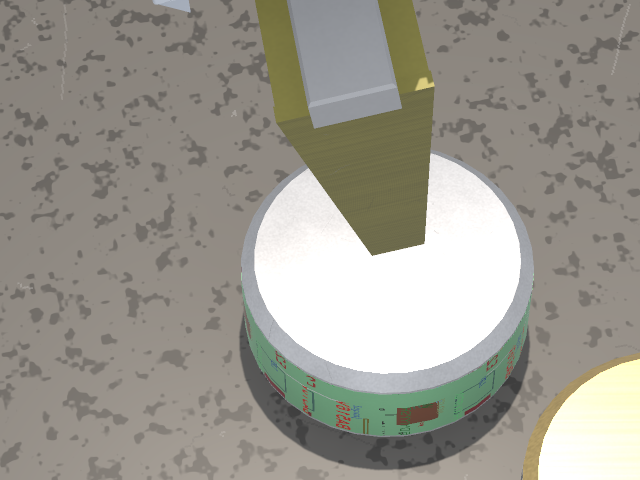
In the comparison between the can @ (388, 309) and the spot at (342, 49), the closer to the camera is the spot at (342, 49).
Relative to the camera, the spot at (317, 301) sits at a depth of 0.619 metres.
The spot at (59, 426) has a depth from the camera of 0.639 metres.
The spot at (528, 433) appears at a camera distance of 0.635 metres.
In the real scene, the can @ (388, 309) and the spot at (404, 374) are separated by 0.021 metres, point to point.
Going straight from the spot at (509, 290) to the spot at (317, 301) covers 0.055 metres.
